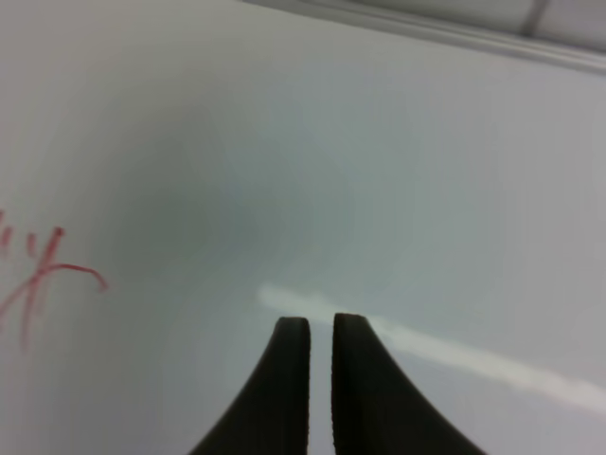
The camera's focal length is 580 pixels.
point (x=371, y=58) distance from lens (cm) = 41.8
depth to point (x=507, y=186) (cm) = 37.7
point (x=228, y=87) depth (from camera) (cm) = 41.8
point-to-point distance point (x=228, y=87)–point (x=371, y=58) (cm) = 10.5
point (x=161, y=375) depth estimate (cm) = 35.2
